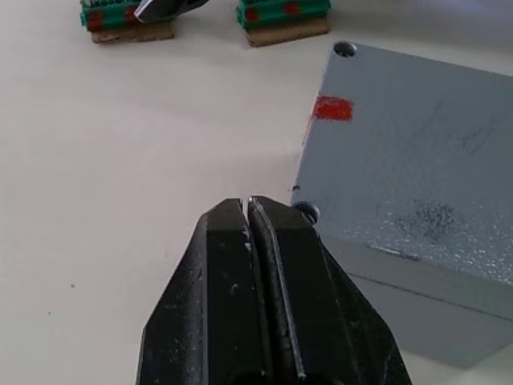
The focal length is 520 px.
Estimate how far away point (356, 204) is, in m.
0.136
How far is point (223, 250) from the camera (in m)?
0.074
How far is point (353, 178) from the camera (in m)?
0.141
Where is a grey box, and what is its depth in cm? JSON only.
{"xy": [433, 170], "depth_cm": 14.1}
